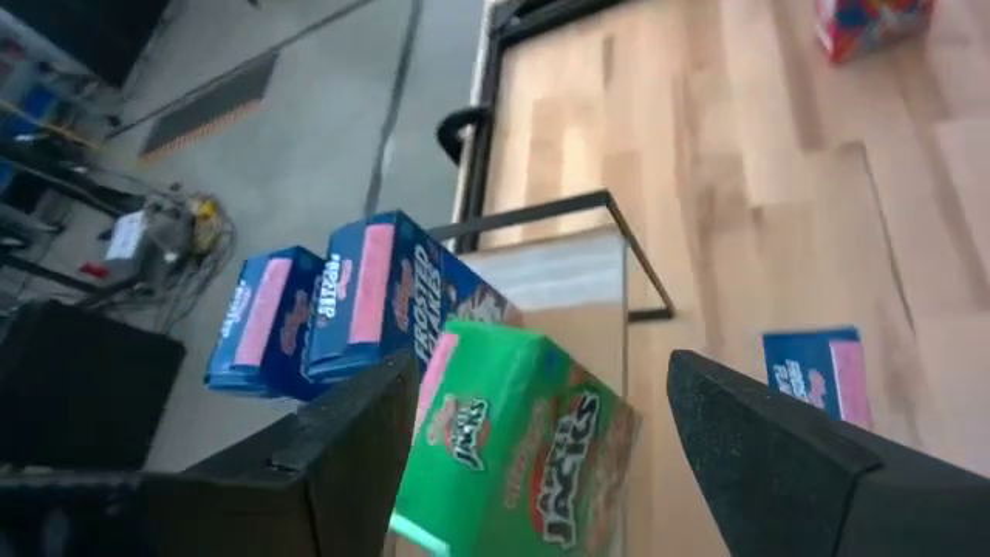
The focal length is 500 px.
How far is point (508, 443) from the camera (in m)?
0.158
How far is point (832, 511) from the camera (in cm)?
6.1
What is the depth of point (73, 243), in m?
3.354
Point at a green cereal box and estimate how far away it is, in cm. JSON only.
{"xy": [511, 492], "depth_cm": 16.0}
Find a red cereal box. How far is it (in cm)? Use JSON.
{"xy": [860, 23], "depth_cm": 40.1}
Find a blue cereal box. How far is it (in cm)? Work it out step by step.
Pixel: (396, 285)
Opposite edges: (395, 213), (413, 351)
Size in the image = sqrt((413 - 395)**2 + (351 - 213)**2) = 139 px
Real size ~ 6.0 cm
Depth = focal length * real size / size in the image = 500 * 6.0 / 139 = 21.6 cm
